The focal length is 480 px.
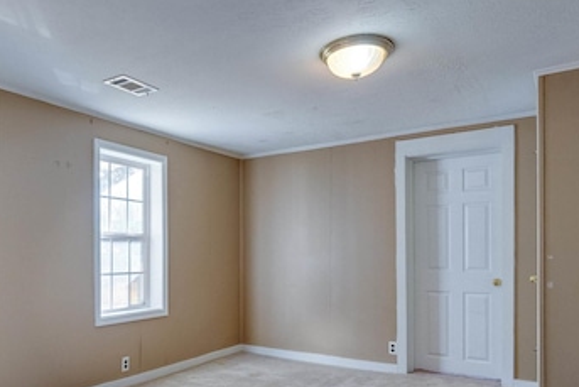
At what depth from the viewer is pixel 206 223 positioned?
5310 mm

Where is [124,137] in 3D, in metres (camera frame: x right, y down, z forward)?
(-1.54, -0.50, 4.36)

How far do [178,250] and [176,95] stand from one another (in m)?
1.81

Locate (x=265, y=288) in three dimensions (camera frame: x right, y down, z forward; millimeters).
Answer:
(-305, 1147, 5634)

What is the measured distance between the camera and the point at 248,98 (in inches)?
150

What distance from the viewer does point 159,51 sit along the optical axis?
290 centimetres

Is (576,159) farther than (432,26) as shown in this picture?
Yes

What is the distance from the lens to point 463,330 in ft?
15.6

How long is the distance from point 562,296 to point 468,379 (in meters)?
1.71

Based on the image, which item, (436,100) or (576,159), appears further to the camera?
(436,100)

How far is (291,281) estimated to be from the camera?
18.0 ft

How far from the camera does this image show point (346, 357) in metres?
5.04

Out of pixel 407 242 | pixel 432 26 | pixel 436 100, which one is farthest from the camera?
pixel 407 242

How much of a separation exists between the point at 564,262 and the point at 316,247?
2.58m

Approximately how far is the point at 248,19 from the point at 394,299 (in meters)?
3.28

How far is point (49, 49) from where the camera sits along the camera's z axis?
2799 millimetres

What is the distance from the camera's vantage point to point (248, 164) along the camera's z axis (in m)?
5.93

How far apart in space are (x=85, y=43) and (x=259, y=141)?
2657 mm

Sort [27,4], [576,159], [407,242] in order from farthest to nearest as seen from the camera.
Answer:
[407,242] → [576,159] → [27,4]

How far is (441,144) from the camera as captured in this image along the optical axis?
4815 mm

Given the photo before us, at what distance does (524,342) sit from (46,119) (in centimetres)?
437

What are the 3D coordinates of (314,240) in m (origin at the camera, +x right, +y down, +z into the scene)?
(0.26, 0.55, 5.40)
